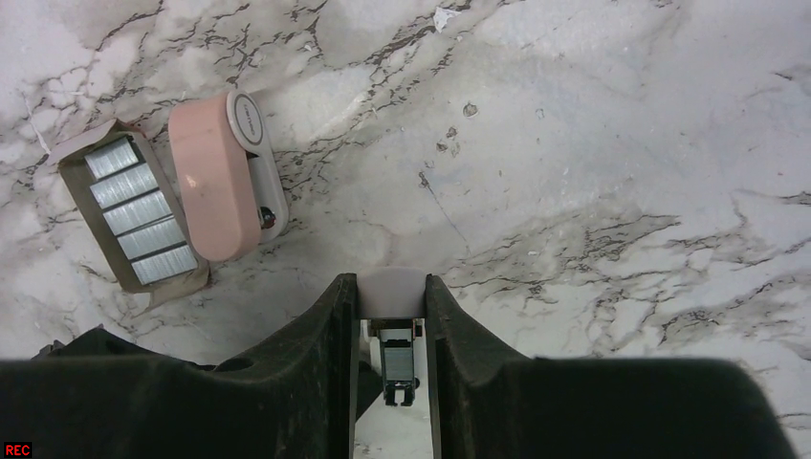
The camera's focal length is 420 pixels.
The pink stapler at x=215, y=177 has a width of 4.0 cm.
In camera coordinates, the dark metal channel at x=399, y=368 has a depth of 18.6 cm.
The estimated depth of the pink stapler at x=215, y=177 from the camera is 15.4 cm.
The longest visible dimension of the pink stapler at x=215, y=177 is 6.0 cm.
